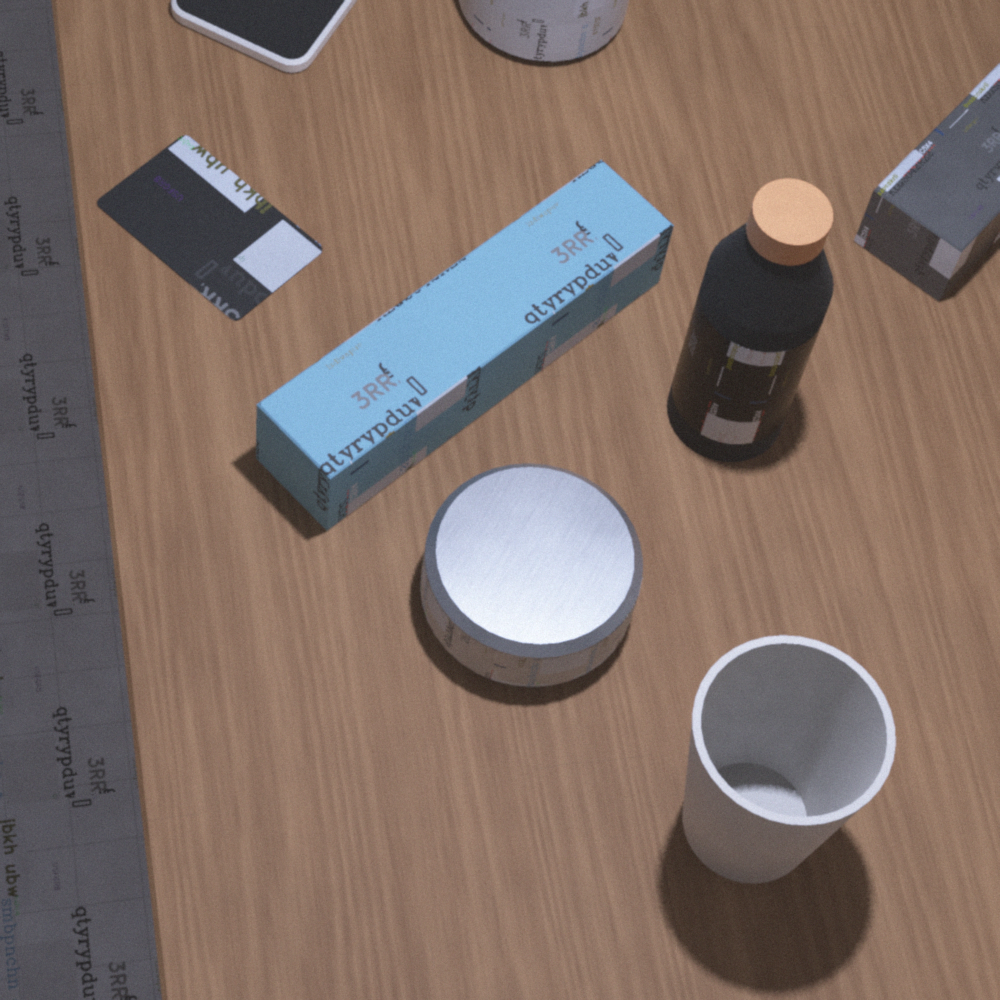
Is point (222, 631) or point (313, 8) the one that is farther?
point (313, 8)

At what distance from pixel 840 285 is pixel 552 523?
7.81 inches

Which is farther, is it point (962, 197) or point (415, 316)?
point (962, 197)

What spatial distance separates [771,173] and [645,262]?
0.328 feet

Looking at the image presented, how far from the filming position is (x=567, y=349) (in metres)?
0.992

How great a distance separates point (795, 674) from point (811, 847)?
0.062 m

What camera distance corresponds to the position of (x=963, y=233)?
39.17 inches

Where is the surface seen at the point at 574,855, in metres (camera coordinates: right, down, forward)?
(0.028, 0.134, 0.884)

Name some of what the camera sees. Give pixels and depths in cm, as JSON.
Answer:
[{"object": "cup", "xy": [781, 755], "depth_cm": 89.5}, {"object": "box", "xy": [460, 344], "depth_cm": 93.8}]

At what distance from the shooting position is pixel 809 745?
2.885ft

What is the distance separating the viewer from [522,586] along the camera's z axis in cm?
89.8

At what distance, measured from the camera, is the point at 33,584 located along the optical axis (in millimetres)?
1765

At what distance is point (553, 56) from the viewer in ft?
3.474

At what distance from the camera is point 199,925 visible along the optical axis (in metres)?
0.857

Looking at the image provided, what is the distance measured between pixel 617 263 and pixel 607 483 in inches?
3.56

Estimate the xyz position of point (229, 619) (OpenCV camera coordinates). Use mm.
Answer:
(-106, 47, 918)

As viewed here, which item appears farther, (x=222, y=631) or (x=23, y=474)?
(x=23, y=474)

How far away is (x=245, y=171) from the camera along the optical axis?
1.023 metres
